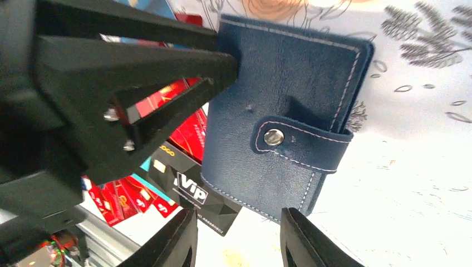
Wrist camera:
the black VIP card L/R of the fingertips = left
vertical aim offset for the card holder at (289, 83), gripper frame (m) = 0.05 up
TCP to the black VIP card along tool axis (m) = 0.08
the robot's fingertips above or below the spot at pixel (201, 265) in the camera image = above
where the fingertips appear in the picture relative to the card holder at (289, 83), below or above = below
